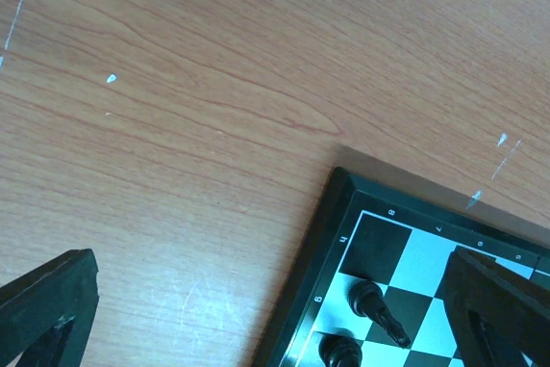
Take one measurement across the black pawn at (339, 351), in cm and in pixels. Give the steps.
Real span: about 2.1 cm
Edge pixels: (319, 351), (361, 351)
Apparent span = 361 - 319 = 42 px
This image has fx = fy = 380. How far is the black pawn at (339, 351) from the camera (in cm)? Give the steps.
Distance from the camera = focal length * real span / apparent span = 380 * 2.1 / 42 = 19.0 cm
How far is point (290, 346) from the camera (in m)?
0.181
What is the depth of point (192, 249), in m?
0.177
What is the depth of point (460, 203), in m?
0.217
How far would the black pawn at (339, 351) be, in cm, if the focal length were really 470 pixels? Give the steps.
Distance from the camera = focal length * real span / apparent span = 470 * 2.1 / 42 = 23.5 cm
